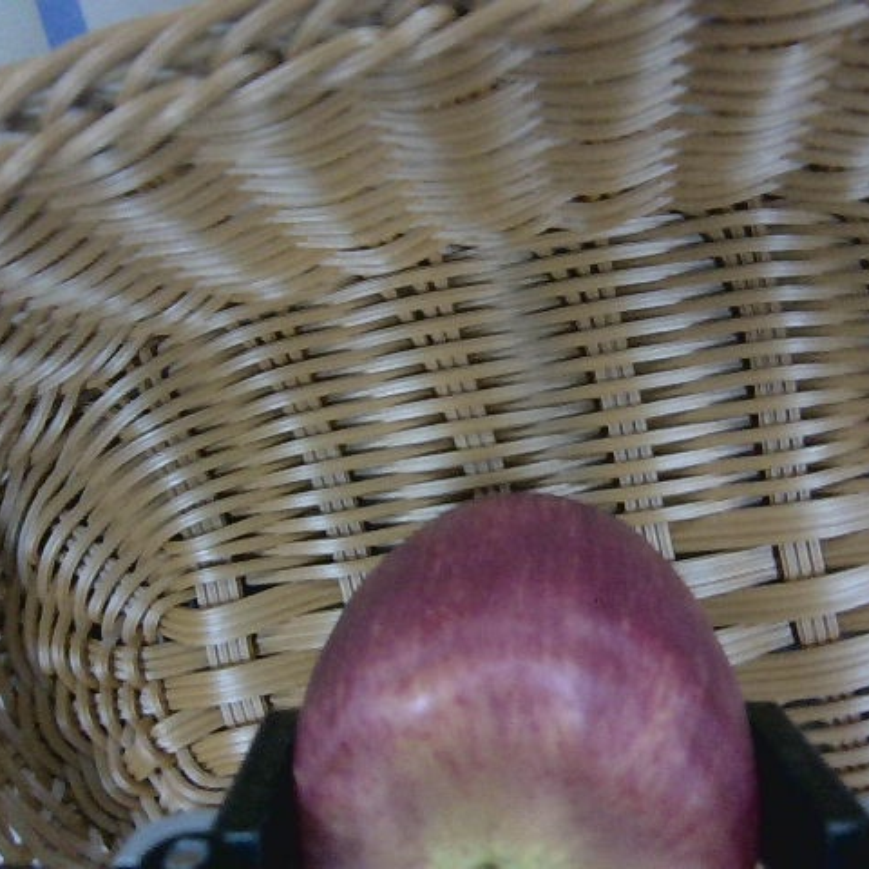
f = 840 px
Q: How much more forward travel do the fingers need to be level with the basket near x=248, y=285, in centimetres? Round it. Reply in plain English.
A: For the fingertips to be even with the basket near x=248, y=285, the arm must advance 2 centimetres.
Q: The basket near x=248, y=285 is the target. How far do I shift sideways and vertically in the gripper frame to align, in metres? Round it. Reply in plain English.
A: To center the basket near x=248, y=285 on the tool axis, the gripper moves 0.05 metres to the left and 0.09 metres up.
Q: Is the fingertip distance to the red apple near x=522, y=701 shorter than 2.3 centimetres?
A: No
